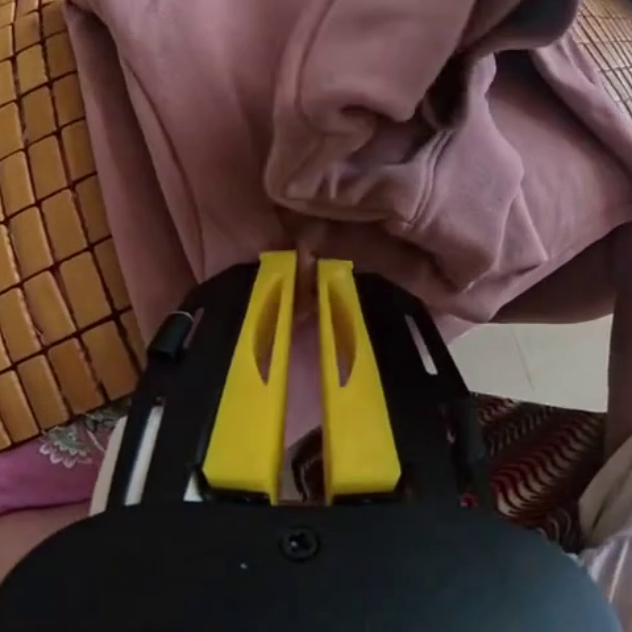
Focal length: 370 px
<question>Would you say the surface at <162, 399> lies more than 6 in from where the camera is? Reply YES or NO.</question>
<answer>NO</answer>
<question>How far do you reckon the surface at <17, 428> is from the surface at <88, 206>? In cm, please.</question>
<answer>14.4 cm</answer>
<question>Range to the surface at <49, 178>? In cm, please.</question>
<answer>18.6 cm</answer>
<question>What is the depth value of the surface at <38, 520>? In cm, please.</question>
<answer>20.2 cm</answer>
